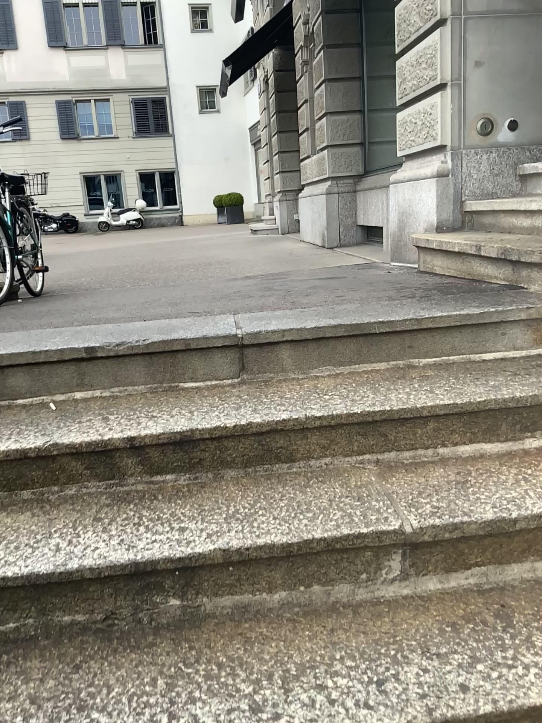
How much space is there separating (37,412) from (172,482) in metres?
0.47

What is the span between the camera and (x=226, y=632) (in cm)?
130

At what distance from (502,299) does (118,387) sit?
1318 millimetres

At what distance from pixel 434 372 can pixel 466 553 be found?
2.14ft

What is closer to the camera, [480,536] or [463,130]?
[480,536]

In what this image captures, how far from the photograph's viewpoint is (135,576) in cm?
137

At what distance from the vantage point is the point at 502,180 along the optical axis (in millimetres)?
3377

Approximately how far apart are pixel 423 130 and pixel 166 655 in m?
3.26

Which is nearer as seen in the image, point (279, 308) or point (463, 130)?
point (279, 308)

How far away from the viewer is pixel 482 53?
3238 millimetres

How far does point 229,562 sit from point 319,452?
1.38 feet

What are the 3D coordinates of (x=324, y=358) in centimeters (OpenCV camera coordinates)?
(18, 2, 198)

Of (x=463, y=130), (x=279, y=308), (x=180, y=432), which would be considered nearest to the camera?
(x=180, y=432)

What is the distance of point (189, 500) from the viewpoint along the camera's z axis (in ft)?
5.03

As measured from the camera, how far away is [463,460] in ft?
5.39

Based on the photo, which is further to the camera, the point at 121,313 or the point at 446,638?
the point at 121,313

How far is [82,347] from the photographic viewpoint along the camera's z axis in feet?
6.15

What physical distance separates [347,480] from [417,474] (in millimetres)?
190

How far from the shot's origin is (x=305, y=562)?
139cm

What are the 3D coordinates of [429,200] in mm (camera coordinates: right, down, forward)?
(947, -909, 3574)

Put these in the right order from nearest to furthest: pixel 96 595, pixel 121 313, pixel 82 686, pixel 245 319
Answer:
pixel 82 686 < pixel 96 595 < pixel 245 319 < pixel 121 313

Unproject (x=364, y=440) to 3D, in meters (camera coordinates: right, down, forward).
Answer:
(0.26, 0.24, 1.68)

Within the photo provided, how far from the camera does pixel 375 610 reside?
4.49 feet
